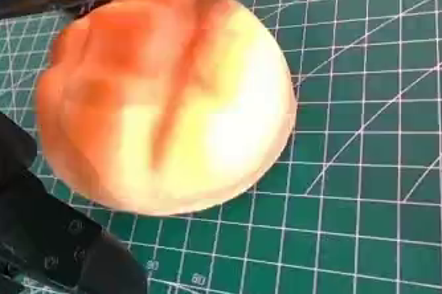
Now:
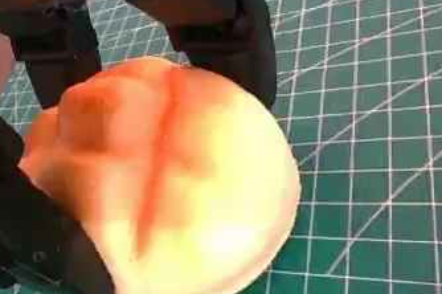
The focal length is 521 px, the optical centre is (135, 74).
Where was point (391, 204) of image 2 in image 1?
[363, 132]
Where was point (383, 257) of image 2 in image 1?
[353, 179]
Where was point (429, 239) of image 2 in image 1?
[394, 163]
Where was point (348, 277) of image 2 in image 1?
[323, 196]
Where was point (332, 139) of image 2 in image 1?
[313, 72]
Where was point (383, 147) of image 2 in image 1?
[358, 80]
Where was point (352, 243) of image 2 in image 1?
[327, 167]
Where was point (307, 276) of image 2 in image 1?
[287, 196]
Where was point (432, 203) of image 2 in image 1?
[399, 131]
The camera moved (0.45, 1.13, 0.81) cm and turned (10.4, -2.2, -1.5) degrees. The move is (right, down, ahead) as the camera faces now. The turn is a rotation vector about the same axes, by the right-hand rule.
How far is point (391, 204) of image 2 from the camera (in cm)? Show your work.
Same point in image 1: (363, 132)
Lens distortion: small
Without the rotation = (363, 132) rotated by (-10.4, 2.2, 1.5) degrees = (394, 240)
Disparity in y = 240 − 204 = 36 px
Pixels from centre = 240 − 74 = 166 px
Depth = (focal length × move down − pixels from centre × move ahead) ÷ disparity = (521 × 1.13 − 166 × 0.81) ÷ 36 = (588.73 − 134.46) ÷ 36 = 454.27 ÷ 36 = 12.6 cm
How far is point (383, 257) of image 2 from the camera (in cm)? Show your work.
Same point in image 1: (353, 179)
Lens distortion: small
Without the rotation = (353, 179) rotated by (-10.4, 2.2, 1.5) degrees = (386, 292)
Disparity in y = 292 − 257 = 35 px
Pixels from centre = 292 − 74 = 218 px
Depth = (focal length × move down − pixels from centre × move ahead) ÷ disparity = (521 × 1.13 − 218 × 0.81) ÷ 35 = (588.73 − 176.58) ÷ 35 = 412.15 ÷ 35 = 11.8 cm
